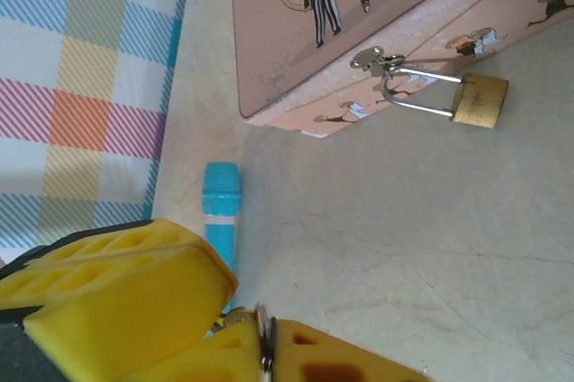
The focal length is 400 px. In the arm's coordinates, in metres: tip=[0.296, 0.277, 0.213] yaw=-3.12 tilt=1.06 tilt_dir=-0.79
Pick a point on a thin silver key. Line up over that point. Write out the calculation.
Thin silver key: at (263, 326)
Spot straight below the gripper: (552, 307)
Gap right in the picture ≈ 0.006 m (measured parallel to the ground, though from here the point appears left of the landing spot)
Gap up in the picture ≈ 0.005 m (measured parallel to the ground, though from here the point appears below the landing spot)
Picture right, in the arm's axes = (cos(yaw), sin(yaw)) = (cos(-3.12), sin(-3.12)) = (-1.000, -0.022)
Picture up, in the arm's axes = (-sin(yaw), cos(yaw)) = (0.022, -1.000)
Move = gap right × picture right + gap up × picture up = 0.006 × (-1.000, -0.022) + 0.005 × (0.022, -1.000) = (-0.006, -0.005) m
Target = tip + move = (0.296, 0.277) + (-0.006, -0.005) = (0.290, 0.272) m
Length of the move = √((-0.006)² + (-0.005)²) = 0.008 m
Already lined up (within 0.02 m)? 0.008 < 0.02, so yes
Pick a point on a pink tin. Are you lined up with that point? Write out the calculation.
Pink tin: at (346, 33)
Spot straight below the gripper: (552, 307)
Gap right in the picture ≈ -0.057 m
Gap up in the picture ≈ 0.162 m
Picture right, in the arm's axes = (cos(yaw), sin(yaw)) = (cos(-3.12), sin(-3.12)) = (-1.000, -0.022)
Picture up, in the arm's axes = (-sin(yaw), cos(yaw)) = (0.022, -1.000)
Move = gap right × picture right + gap up × picture up = -0.057 × (-1.000, -0.022) + 0.162 × (0.022, -1.000) = (0.061, -0.161) m
Target = tip + move = (0.296, 0.277) + (0.061, -0.161) = (0.357, 0.116) m
Length of the move = √(0.061² + (-0.161)²) = 0.172 m
Lined up (within 0.02 m)? 0.172 ≥ 0.02, so no
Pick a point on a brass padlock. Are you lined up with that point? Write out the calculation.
Brass padlock: at (477, 101)
Spot straight below the gripper: (552, 307)
Gap right in the picture ≈ -0.014 m
Gap up in the picture ≈ 0.121 m
Picture right, in the arm's axes = (cos(yaw), sin(yaw)) = (cos(-3.12), sin(-3.12)) = (-1.000, -0.022)
Picture up, in the arm's axes = (-sin(yaw), cos(yaw)) = (0.022, -1.000)
Move = gap right × picture right + gap up × picture up = -0.014 × (-1.000, -0.022) + 0.121 × (0.022, -1.000) = (0.017, -0.121) m
Target = tip + move = (0.296, 0.277) + (0.017, -0.121) = (0.313, 0.156) m
Length of the move = √(0.017² + (-0.121)²) = 0.122 m
Lined up (within 0.02 m)? 0.122 ≥ 0.02, so no
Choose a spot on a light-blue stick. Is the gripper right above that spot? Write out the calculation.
Light-blue stick: at (220, 209)
Spot straight below the gripper: (552, 307)
Gap right in the picture ≈ -0.291 m
Gap up in the picture ≈ 0.098 m
Picture right, in the arm's axes = (cos(yaw), sin(yaw)) = (cos(-3.12), sin(-3.12)) = (-1.000, -0.022)
Picture up, in the arm's axes = (-sin(yaw), cos(yaw)) = (0.022, -1.000)
Move = gap right × picture right + gap up × picture up = -0.291 × (-1.000, -0.022) + 0.098 × (0.022, -1.000) = (0.293, -0.092) m
Target = tip + move = (0.296, 0.277) + (0.293, -0.092) = (0.589, 0.185) m
Length of the move = √(0.293² + (-0.092)²) = 0.307 m
Lined up (within 0.02 m)? 0.307 ≥ 0.02, so no
